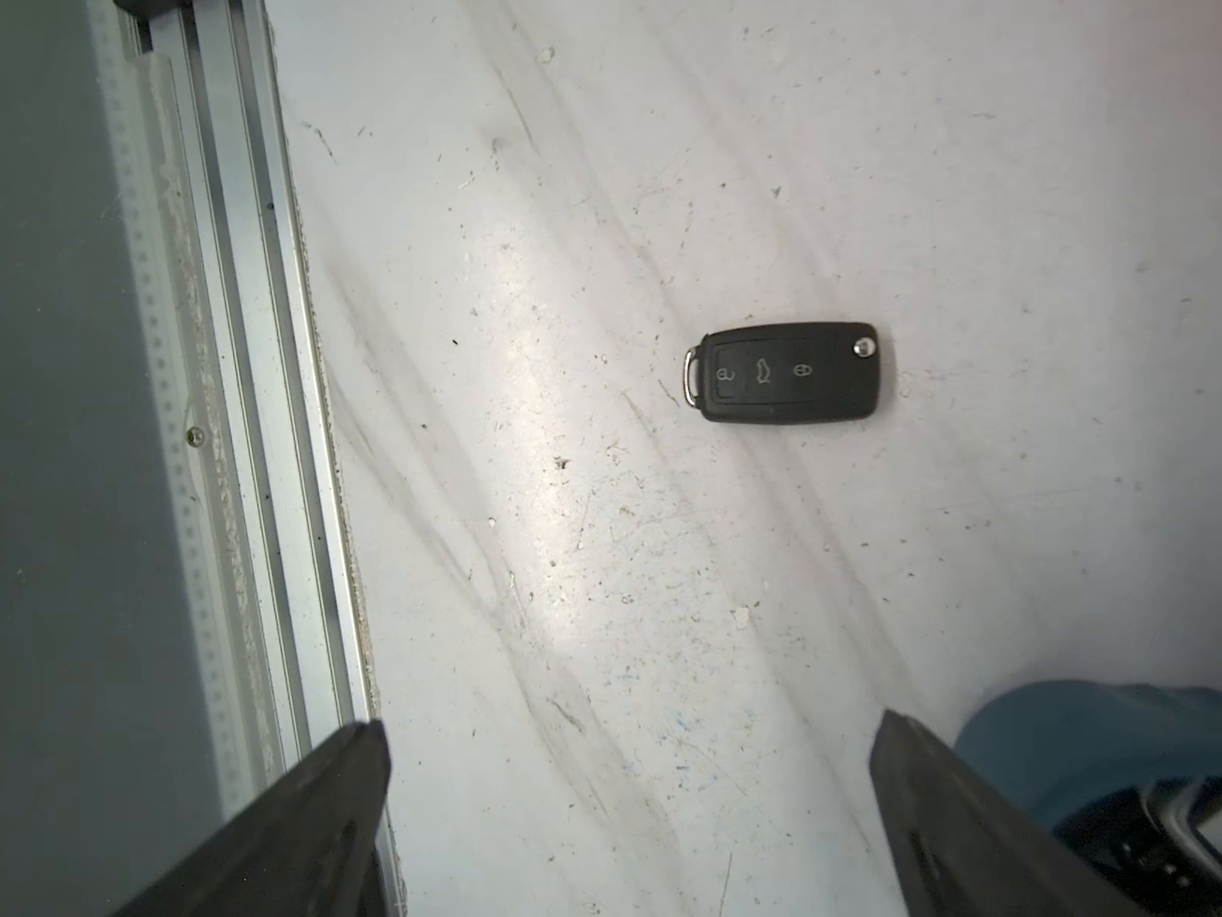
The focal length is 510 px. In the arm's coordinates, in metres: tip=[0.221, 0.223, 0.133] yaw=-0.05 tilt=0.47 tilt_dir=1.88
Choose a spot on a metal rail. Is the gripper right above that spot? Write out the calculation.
Metal rail: pixel (227, 397)
Spot straight below the gripper: (677, 580)
Gap right in the image: about -0.234 m
Gap up in the image: about 0.075 m
Image right, in the arm's axes = (cos(yaw), sin(yaw)) = (cos(-0.05), sin(-0.05)) = (0.999, -0.050)
Image up, in the arm's axes = (-sin(yaw), cos(yaw)) = (0.050, 0.999)
Move = gap right * image right + gap up * image up = -0.234 * (0.999, -0.050) + 0.075 * (0.050, 0.999) = (-0.230, 0.087) m
Goal = tip + move = (0.221, 0.223) + (-0.230, 0.087) = (-0.009, 0.310) m
Distance to move = sqrt((-0.230)^2 + 0.087^2) = 0.246 m
Lined up (within 0.02 m)? 0.246 >= 0.02, so no
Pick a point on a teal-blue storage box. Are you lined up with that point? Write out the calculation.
Teal-blue storage box: pixel (1178, 714)
Spot straight below the gripper: (677, 580)
Gap right in the image: about 0.148 m
Gap up in the image: about -0.019 m
Image right, in the arm's axes = (cos(yaw), sin(yaw)) = (cos(-0.05), sin(-0.05)) = (0.999, -0.050)
Image up, in the arm's axes = (-sin(yaw), cos(yaw)) = (0.050, 0.999)
Move = gap right * image right + gap up * image up = 0.148 * (0.999, -0.050) + (-0.019) * (0.050, 0.999) = (0.147, -0.026) m
Goal = tip + move = (0.221, 0.223) + (0.147, -0.026) = (0.368, 0.197) m
Distance to move = sqrt(0.147^2 + (-0.026)^2) = 0.149 m
Lined up (within 0.02 m)? 0.149 >= 0.02, so no
